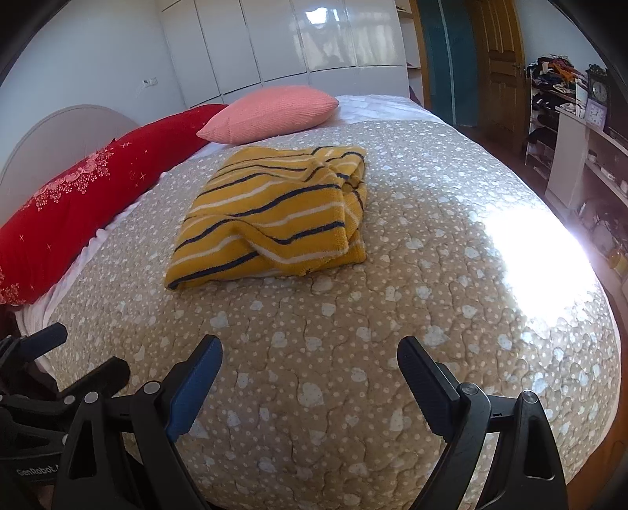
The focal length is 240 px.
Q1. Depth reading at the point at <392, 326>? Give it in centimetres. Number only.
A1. 16.3

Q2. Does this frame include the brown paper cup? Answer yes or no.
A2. No.

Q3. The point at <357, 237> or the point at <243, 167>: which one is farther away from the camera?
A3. point at <243, 167>

